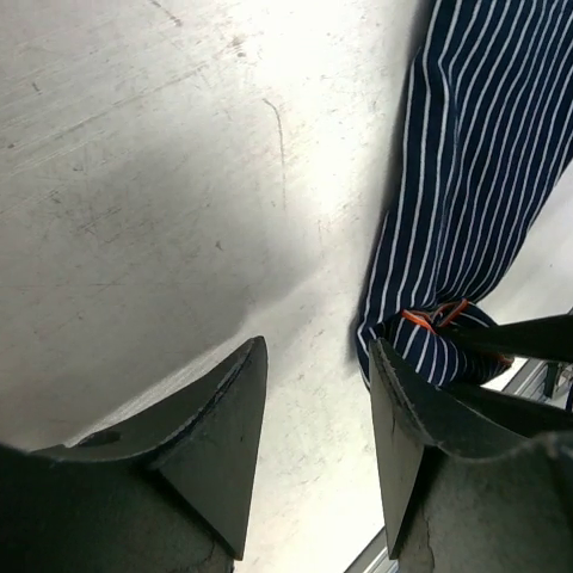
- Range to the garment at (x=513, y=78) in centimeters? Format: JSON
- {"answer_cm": 18.3}
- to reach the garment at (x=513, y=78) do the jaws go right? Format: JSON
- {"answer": true}
